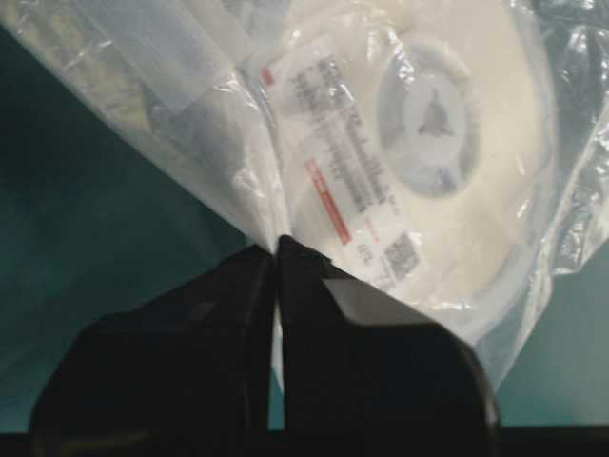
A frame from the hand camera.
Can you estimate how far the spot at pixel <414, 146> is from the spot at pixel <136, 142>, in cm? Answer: 8.9 centimetres
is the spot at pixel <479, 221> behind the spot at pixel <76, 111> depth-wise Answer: yes
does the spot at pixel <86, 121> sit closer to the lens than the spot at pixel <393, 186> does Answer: yes
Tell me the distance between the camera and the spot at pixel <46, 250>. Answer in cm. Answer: 13.6 centimetres
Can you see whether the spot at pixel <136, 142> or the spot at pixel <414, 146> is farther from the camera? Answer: the spot at pixel <414, 146>
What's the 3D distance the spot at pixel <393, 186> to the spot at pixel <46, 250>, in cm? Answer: 10.8 centimetres
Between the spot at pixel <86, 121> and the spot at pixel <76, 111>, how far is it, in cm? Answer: 0.4 centimetres
